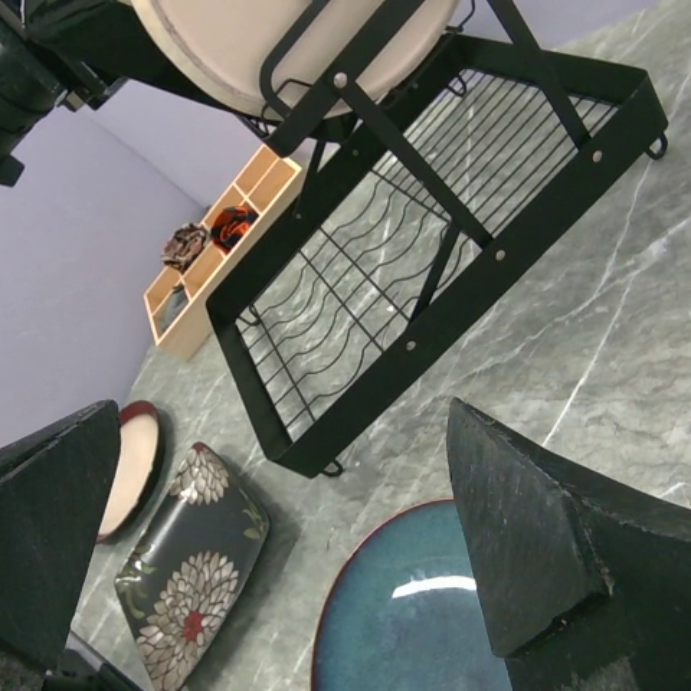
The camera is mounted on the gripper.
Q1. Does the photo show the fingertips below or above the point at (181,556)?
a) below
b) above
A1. b

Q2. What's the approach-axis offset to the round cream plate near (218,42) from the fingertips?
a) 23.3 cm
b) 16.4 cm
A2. a

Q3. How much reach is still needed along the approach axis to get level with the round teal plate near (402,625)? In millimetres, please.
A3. 18 mm.

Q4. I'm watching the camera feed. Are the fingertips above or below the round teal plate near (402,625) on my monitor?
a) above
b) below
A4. a

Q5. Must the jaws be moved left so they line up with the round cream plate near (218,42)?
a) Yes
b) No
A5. a

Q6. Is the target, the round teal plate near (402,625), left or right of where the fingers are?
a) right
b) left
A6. a

